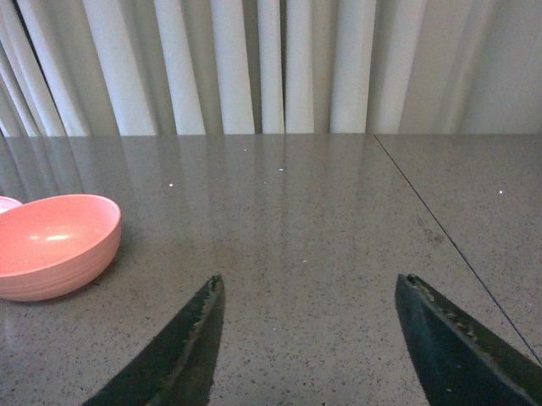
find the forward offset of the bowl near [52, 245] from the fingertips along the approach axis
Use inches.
Around 8.0in to go.
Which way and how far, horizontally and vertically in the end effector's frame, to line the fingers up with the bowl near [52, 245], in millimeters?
You'd move 237mm to the left and 139mm down.
